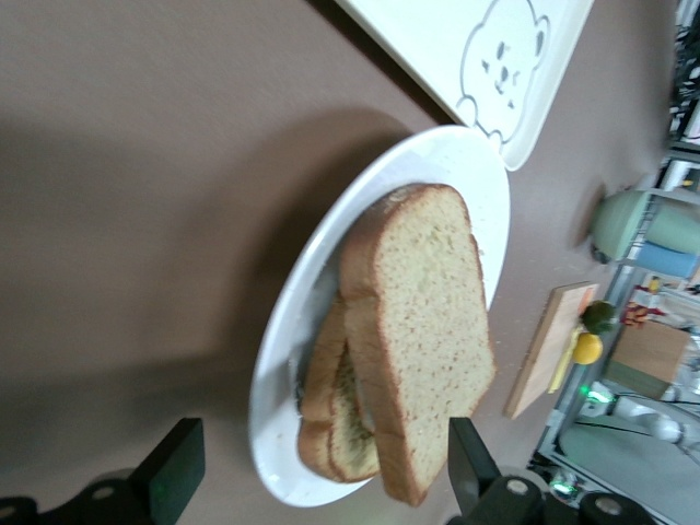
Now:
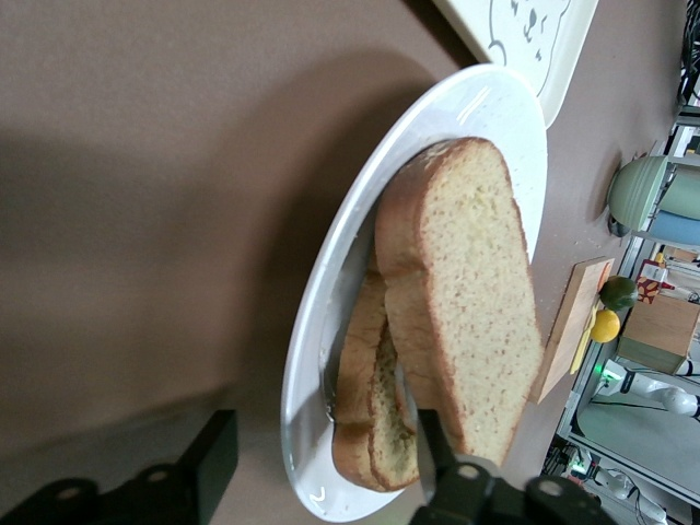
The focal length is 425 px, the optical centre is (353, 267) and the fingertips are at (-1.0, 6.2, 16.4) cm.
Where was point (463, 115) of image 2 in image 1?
[427, 164]
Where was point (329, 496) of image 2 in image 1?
[291, 481]
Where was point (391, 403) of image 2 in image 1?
[351, 406]
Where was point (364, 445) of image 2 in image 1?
[323, 440]
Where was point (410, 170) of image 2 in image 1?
[373, 212]
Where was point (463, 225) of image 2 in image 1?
[419, 259]
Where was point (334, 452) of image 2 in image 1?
[298, 444]
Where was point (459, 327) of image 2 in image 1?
[407, 345]
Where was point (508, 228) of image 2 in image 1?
[463, 260]
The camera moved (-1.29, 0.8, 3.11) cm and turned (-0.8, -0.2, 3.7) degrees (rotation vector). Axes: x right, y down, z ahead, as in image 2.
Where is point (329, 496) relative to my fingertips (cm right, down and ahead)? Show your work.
Match in image 1: (291, 481)
Lens distortion: small
Corrected for the turn = (291, 481) rotated by (0.8, 0.2, -3.7) degrees = (307, 477)
Disparity in x = 307 - 329 = -22 px
Pixels from centre = 307 - 353 = -46 px
Depth = (focal length * move right - pixels from centre * move ahead) / disparity = (425 * (-1.29) - (-46) * 3.11) / (-22) = (-548.25 - (-143.06)) / (-22) = -405.19 / (-22) = 18.4 cm
Right of the camera = (x - centre x) * depth / focal length = (329 - 353) * 18.4 / 425 = -1.0 cm
Down from the camera = (y - centre y) * depth / focal length = (496 - 267) * 18.4 / 425 = 9.9 cm
Offset = (right, down, depth) - fingertips = (-1.0, 9.9, 18.4) - (-1.0, 6.2, 16.4) = (0.0, 3.7, 2.0) cm
Would closing now pinch that exact spot? no
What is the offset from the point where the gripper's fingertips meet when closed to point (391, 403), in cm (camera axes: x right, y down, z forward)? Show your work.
Match in image 1: (351, 406)
Lens distortion: small
Corrected for the turn = (351, 406) rotated by (0.8, 0.2, -3.7) degrees = (361, 399)
Disparity in x = 361 - 391 = -30 px
Pixels from centre = 361 - 353 = 8 px
Depth = (focal length * move right - pixels from centre * move ahead) / disparity = (425 * (-1.29) - 8 * 3.11) / (-30) = (-548.25 - 24.88) / (-30) = -573.13 / (-30) = 19.1 cm
Right of the camera = (x - centre x) * depth / focal length = (391 - 353) * 19.1 / 425 = 1.7 cm
Down from the camera = (y - centre y) * depth / focal length = (403 - 267) * 19.1 / 425 = 6.1 cm
Offset = (right, down, depth) - fingertips = (1.7, 6.1, 19.1) - (-1.0, 6.2, 16.4) = (2.7, -0.1, 2.7) cm
Would closing now pinch that exact spot? no
